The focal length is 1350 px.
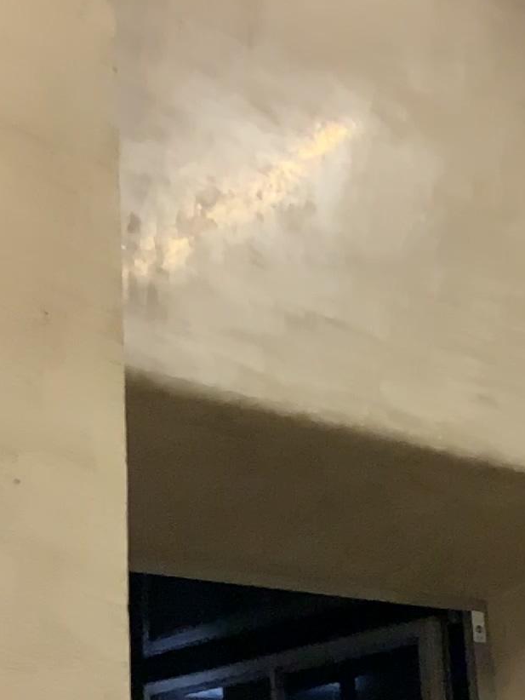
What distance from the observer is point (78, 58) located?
2601 millimetres

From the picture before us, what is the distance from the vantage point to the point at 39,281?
238 centimetres

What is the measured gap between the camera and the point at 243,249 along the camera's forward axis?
2960 mm

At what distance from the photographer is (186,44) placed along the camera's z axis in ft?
9.96

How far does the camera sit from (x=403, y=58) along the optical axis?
3.57 m

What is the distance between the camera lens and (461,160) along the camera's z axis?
3588mm

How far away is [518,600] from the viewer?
12.6ft

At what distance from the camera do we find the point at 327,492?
3.18 m

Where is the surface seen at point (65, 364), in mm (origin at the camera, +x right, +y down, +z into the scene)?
(-335, 27, 2352)

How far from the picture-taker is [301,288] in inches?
120
